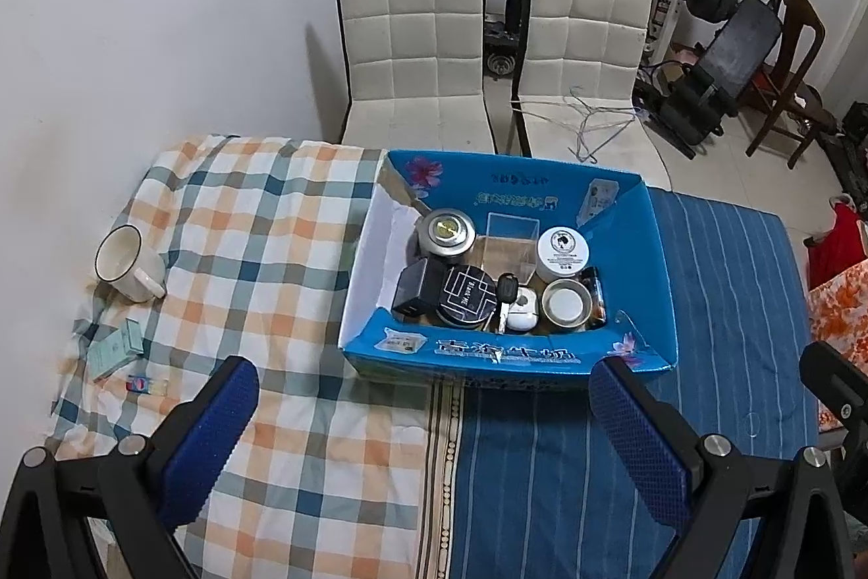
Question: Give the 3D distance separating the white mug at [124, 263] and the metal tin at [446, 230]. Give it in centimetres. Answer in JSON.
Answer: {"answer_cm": 47.4}

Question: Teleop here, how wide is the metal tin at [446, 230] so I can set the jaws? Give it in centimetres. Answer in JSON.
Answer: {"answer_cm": 7.0}

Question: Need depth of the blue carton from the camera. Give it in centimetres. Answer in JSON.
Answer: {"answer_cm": 49.2}

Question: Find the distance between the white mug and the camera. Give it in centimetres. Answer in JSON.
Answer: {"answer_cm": 48.1}

